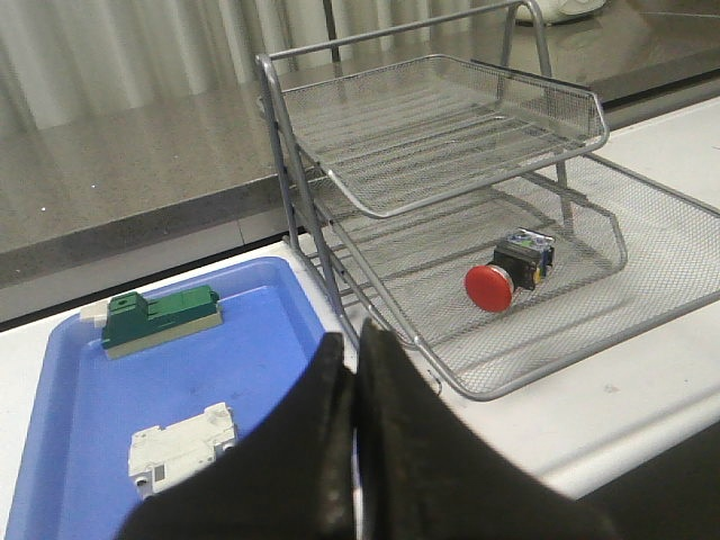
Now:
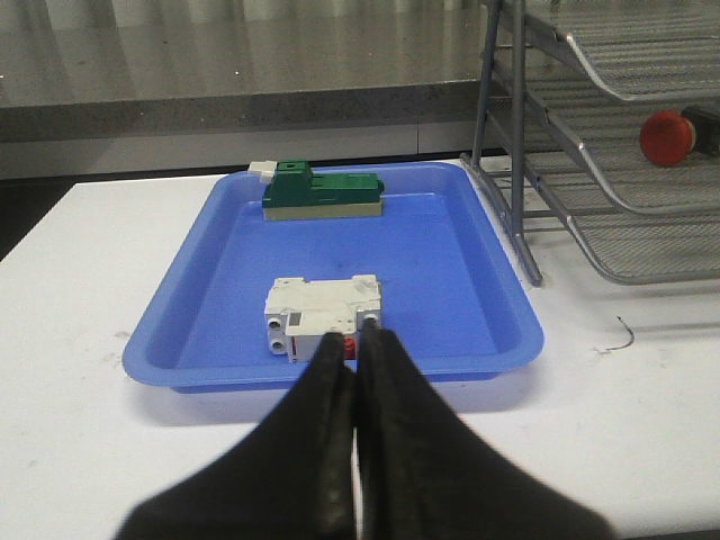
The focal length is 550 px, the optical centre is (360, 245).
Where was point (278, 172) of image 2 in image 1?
[111, 313]
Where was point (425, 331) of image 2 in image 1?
hidden
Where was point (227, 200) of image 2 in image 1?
[66, 352]
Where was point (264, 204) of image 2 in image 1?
[105, 345]
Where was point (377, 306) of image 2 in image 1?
[231, 435]
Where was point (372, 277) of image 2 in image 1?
[223, 405]
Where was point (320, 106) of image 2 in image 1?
[138, 228]
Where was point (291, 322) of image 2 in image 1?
[157, 477]
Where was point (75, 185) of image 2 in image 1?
out of view
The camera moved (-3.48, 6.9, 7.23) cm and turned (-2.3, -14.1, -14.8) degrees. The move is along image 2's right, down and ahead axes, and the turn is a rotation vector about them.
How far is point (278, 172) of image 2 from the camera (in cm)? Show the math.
Same point in image 1: (111, 313)
Lens distortion: small
Corrected for the turn = (111, 313) rotated by (2.3, 14.1, 14.8) degrees = (254, 242)
Disparity in y = 242 − 172 = 70 px
Pixels from centre = 242 − 245 = -3 px
Depth = (focal length × move down − pixels from centre × move ahead) ÷ disparity = (550 × 6.9 − (-3) × 7.23) ÷ 70 = (3795 − (-21.69)) ÷ 70 = 3816.69 ÷ 70 = 54.5 cm
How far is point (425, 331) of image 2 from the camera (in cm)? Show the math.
Same point in image 1: hidden, so can't triangulate
Estimated depth ≈ 39.4 cm
